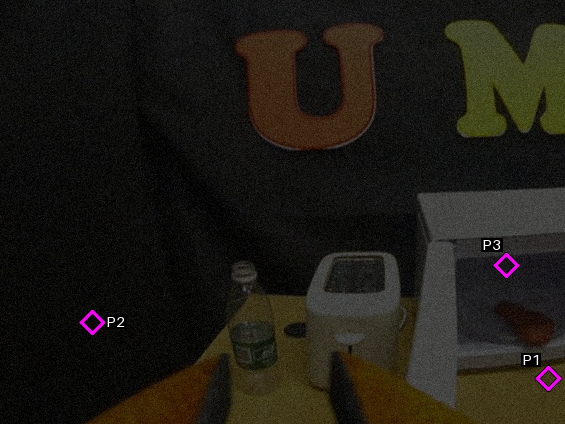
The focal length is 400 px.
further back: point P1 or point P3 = point P3
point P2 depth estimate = 0.713 metres
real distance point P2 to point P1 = 0.814 metres
